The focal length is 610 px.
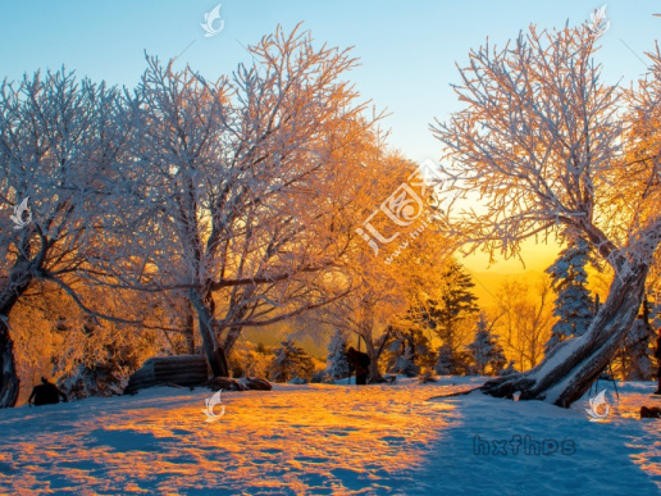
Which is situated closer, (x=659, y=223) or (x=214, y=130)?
(x=659, y=223)

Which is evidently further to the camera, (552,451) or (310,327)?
(310,327)

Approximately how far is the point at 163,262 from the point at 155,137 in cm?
287

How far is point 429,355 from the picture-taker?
39.9 metres

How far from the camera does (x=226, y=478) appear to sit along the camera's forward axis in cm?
621

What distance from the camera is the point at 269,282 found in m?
16.5

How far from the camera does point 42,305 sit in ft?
72.3

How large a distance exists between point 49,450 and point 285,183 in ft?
28.0

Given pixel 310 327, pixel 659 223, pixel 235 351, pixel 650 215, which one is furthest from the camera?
pixel 235 351

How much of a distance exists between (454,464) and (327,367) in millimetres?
36000

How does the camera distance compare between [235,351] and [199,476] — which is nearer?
[199,476]

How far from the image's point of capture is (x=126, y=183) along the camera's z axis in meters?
14.8

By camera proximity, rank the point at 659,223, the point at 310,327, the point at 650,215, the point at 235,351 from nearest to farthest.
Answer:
the point at 659,223, the point at 650,215, the point at 310,327, the point at 235,351

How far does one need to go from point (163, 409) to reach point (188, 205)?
5130 millimetres

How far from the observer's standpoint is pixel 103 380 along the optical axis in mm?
33938

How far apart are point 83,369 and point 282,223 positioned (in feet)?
73.7

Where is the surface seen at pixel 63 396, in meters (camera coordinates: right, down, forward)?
(-7.59, 4.24, 19.05)

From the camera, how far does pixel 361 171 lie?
16.6m

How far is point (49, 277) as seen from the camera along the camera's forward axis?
18657 mm

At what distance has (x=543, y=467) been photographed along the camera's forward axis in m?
6.56

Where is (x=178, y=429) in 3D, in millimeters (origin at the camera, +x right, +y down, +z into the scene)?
(-1967, 2391, 8582)

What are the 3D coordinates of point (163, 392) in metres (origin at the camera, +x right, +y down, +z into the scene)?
(-3.88, 3.39, 15.32)

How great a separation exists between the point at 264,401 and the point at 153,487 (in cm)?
674
